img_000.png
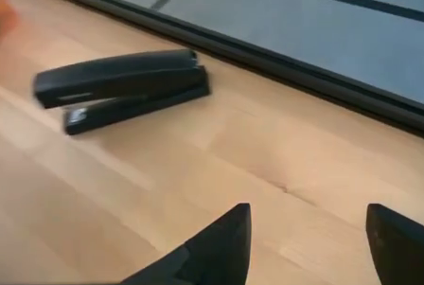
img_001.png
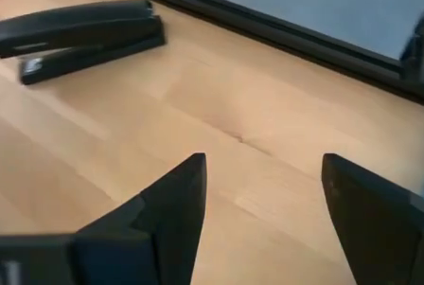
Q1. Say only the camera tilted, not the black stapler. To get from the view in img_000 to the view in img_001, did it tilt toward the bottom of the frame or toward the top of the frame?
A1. toward the bottom of the frame

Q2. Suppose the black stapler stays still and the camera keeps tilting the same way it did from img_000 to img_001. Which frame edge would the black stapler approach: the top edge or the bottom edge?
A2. the top edge

